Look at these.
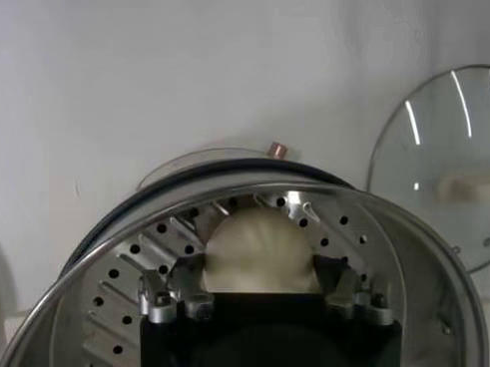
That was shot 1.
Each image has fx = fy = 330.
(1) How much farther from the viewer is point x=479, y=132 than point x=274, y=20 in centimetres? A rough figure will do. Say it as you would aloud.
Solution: Seven centimetres.
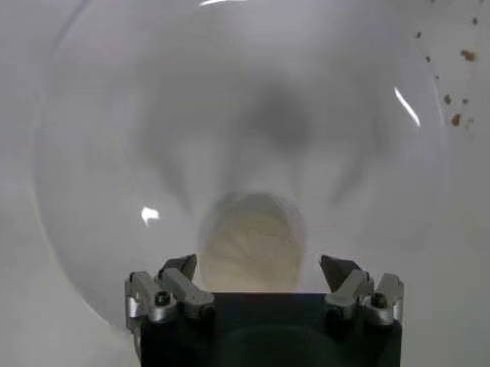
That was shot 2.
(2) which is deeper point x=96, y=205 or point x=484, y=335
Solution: Point x=484, y=335.
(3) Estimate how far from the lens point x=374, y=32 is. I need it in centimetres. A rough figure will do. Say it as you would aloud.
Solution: Twenty-six centimetres.
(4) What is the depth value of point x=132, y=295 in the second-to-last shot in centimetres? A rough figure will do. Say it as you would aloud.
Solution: Twenty-three centimetres.
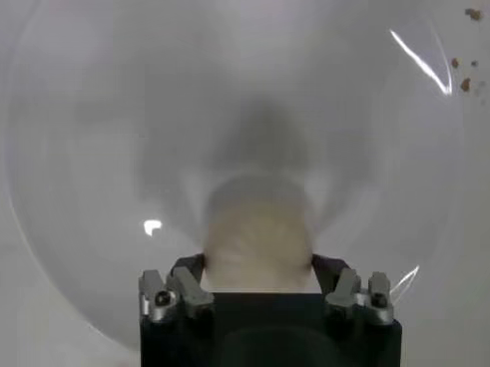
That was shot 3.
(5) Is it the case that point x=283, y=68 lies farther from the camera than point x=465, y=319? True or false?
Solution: False.
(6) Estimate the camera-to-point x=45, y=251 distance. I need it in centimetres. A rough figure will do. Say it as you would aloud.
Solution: Twenty-one centimetres.
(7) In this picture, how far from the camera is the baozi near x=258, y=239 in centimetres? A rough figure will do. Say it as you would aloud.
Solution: Twenty-four centimetres.
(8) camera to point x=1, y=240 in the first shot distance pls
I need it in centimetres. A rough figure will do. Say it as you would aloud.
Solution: Thirty-five centimetres.
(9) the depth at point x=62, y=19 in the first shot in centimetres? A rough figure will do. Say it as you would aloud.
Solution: Thirty-two centimetres.
